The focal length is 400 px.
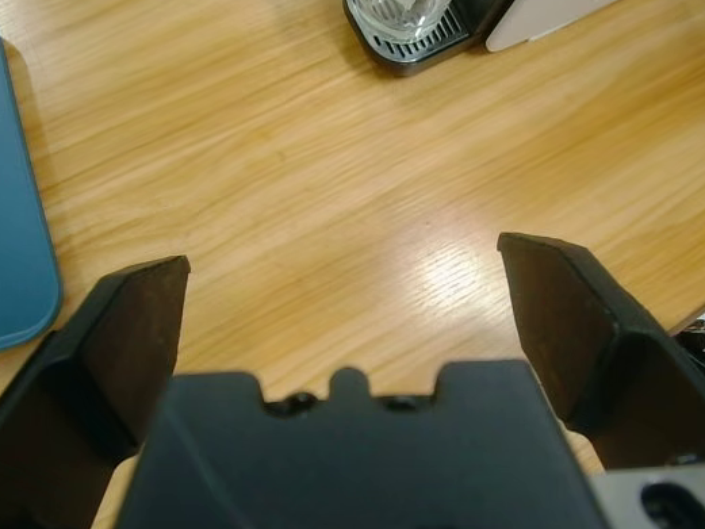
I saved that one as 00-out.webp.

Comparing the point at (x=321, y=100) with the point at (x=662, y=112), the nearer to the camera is the point at (x=321, y=100).
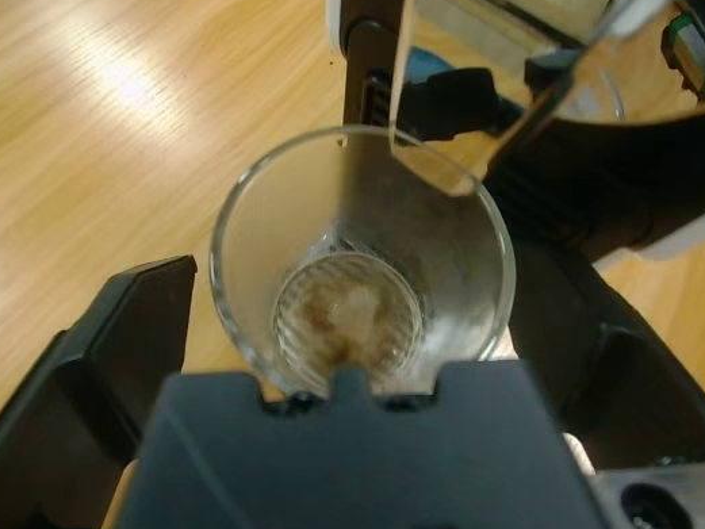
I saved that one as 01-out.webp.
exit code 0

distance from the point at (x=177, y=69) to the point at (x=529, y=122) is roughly 24 cm
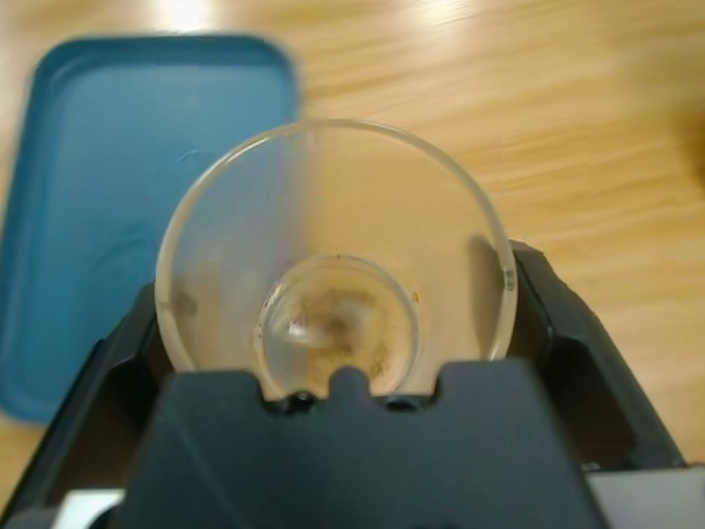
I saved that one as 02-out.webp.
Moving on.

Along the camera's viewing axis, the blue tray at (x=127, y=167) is 24 cm out.
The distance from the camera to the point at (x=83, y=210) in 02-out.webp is 23 cm.
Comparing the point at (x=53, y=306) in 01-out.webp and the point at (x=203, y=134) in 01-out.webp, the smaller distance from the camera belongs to the point at (x=53, y=306) in 01-out.webp.
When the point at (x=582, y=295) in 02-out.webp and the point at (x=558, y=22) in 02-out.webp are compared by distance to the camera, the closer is the point at (x=582, y=295) in 02-out.webp.
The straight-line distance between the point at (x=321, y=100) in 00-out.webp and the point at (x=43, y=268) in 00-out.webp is 23 cm.
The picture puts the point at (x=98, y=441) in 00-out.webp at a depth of 8 cm.
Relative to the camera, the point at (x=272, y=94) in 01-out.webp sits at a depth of 25 cm.
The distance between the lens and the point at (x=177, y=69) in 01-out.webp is 25 cm.
